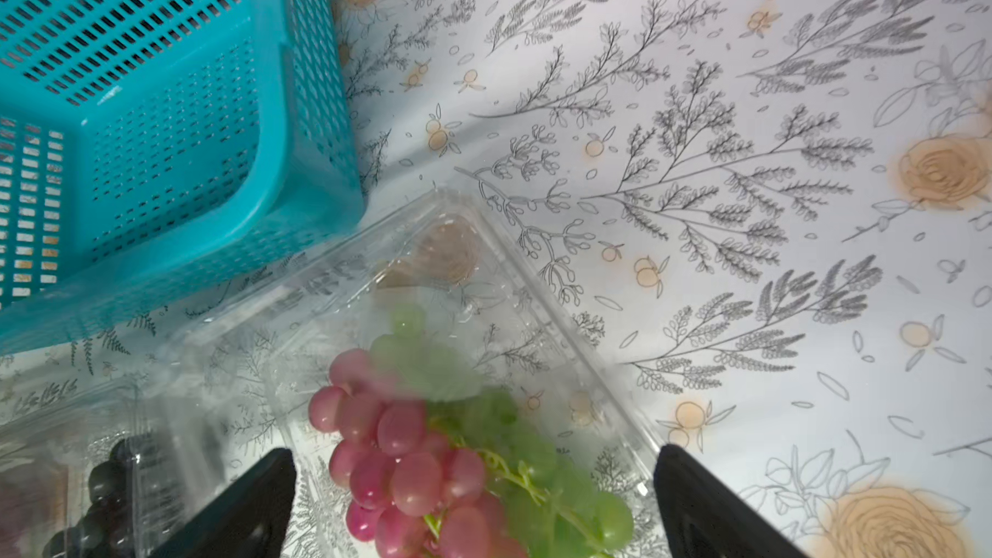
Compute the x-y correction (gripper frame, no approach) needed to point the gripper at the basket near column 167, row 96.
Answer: 26.6 cm left, 6.2 cm up
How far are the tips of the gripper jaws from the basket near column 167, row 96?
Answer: around 39.1 cm
